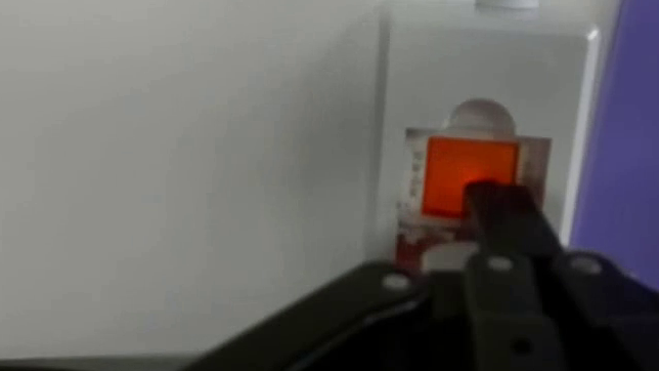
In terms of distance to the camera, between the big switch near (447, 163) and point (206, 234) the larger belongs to point (206, 234).
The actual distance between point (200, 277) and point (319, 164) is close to 52 mm.
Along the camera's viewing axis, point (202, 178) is 220 mm out.
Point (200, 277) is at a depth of 231 mm.
